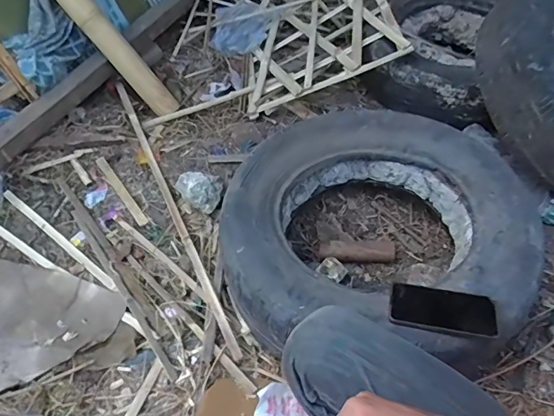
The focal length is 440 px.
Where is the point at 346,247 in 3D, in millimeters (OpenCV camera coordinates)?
(159, 90, 1002)

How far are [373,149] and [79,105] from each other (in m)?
0.871

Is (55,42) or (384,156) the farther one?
(55,42)

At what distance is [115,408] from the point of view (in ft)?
2.597

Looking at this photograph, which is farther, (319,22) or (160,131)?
(319,22)

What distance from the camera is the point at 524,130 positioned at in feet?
3.158

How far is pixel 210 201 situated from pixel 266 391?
1.649 ft

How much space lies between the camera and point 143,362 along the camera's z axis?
848 millimetres

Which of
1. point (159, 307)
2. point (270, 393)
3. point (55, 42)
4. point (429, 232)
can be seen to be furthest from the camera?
point (55, 42)

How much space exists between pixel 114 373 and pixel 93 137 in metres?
0.679

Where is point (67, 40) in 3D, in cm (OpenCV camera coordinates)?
(-59.6, -47.7, 127.2)

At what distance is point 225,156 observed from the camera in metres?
1.193

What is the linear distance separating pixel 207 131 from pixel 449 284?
812 millimetres

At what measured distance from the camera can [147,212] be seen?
1.072 metres

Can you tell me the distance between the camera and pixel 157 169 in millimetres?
1167

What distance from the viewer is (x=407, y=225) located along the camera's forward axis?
42.00 inches

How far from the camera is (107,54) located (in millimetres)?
1287

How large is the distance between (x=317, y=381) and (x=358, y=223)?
0.649 meters

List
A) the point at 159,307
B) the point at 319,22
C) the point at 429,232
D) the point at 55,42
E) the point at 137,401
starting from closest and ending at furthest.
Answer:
the point at 137,401, the point at 159,307, the point at 429,232, the point at 55,42, the point at 319,22

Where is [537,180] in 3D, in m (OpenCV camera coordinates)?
(0.627, -0.065, 1.047)

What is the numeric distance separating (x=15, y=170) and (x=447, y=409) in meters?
1.137

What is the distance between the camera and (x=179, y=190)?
1.077 meters

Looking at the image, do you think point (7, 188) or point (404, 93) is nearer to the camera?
point (7, 188)
